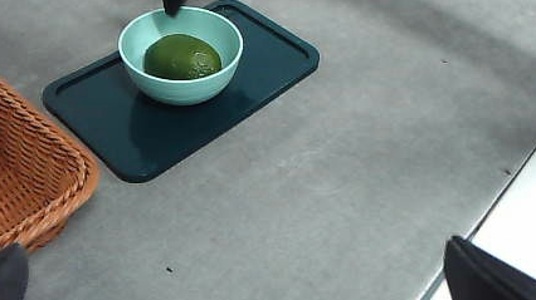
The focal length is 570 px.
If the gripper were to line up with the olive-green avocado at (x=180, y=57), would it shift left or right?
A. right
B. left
B
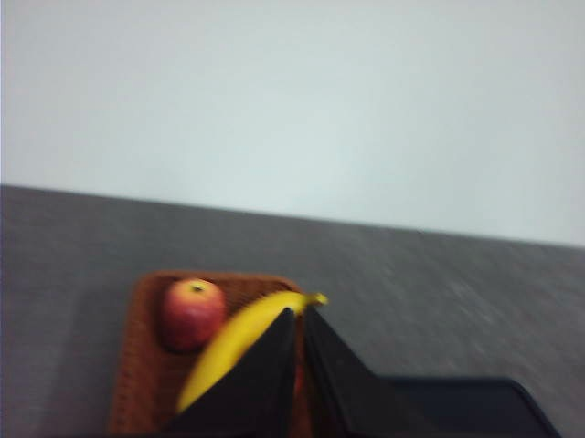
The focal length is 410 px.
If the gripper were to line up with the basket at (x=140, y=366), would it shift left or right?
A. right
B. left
B
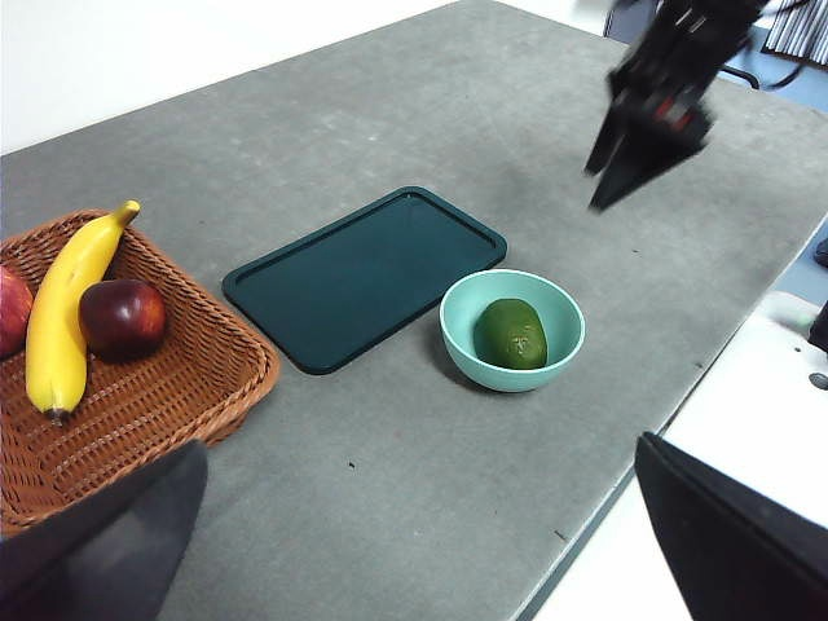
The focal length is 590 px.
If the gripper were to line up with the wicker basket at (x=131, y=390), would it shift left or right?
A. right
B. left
B
